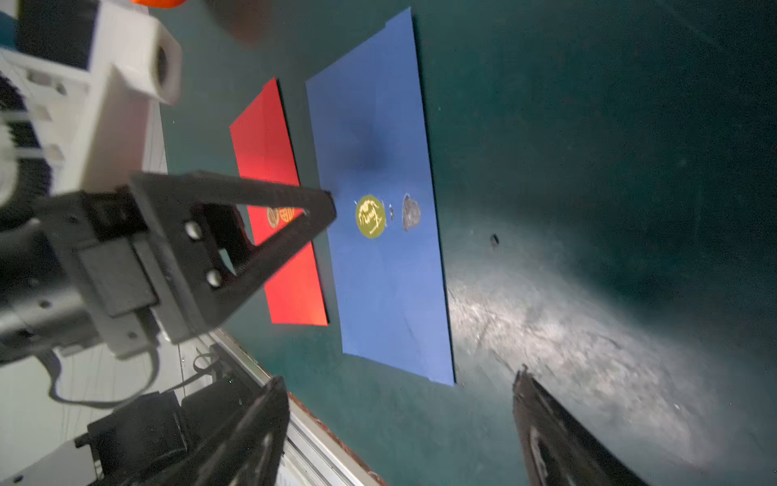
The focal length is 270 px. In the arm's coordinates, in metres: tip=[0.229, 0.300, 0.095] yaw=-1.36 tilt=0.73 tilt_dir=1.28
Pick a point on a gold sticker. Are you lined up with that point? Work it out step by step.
Gold sticker: at (370, 211)
Going straight down, the gripper lands at: (484, 315)
Offset right in the picture: about -0.088 m
Offset up in the picture: about 0.054 m
Picture right, in the arm's axes = (cos(yaw), sin(yaw)) = (cos(-1.36), sin(-1.36)) = (0.209, -0.978)
Picture up, in the arm's axes = (-sin(yaw), cos(yaw)) = (0.978, 0.209)
Move = offset right * picture right + offset up * picture up = -0.088 * (0.209, -0.978) + 0.054 * (0.978, 0.209) = (0.034, 0.097) m
New position = tip + move = (0.229, 0.300) + (0.034, 0.097) = (0.263, 0.397) m
Length of the move = sqrt(0.034^2 + 0.097^2) = 0.103 m
Lined up (within 0.02 m)? 0.103 >= 0.02, so no
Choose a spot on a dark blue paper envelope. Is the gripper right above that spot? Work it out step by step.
Dark blue paper envelope: at (365, 92)
Going straight down, the gripper lands at: (484, 315)
Offset right in the picture: about -0.089 m
Offset up in the picture: about 0.132 m
Picture right, in the arm's axes = (cos(yaw), sin(yaw)) = (cos(-1.36), sin(-1.36)) = (0.209, -0.978)
Picture up, in the arm's axes = (-sin(yaw), cos(yaw)) = (0.978, 0.209)
Move = offset right * picture right + offset up * picture up = -0.089 * (0.209, -0.978) + 0.132 * (0.978, 0.209) = (0.110, 0.115) m
New position = tip + move = (0.229, 0.300) + (0.110, 0.115) = (0.339, 0.415) m
Length of the move = sqrt(0.110^2 + 0.115^2) = 0.159 m
Lined up (within 0.02 m)? 0.159 >= 0.02, so no
